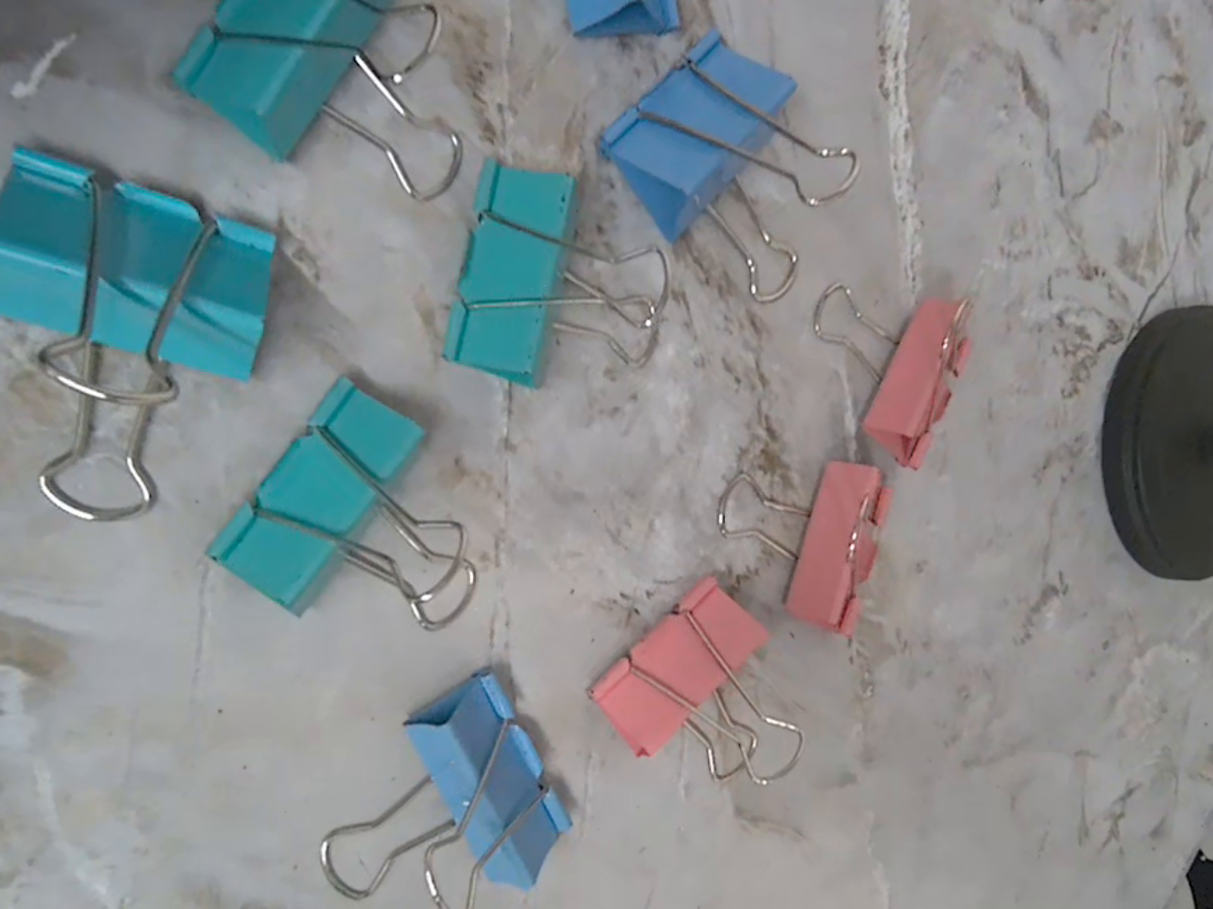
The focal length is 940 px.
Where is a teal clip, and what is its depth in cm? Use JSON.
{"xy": [515, 284], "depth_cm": 24.6}
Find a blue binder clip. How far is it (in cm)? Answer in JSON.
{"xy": [683, 139], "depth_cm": 26.4}
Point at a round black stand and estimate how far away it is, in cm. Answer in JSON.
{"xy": [1196, 371], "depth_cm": 39.6}
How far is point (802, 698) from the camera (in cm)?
32.3
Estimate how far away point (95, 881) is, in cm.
22.0
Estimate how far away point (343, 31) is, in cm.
22.0
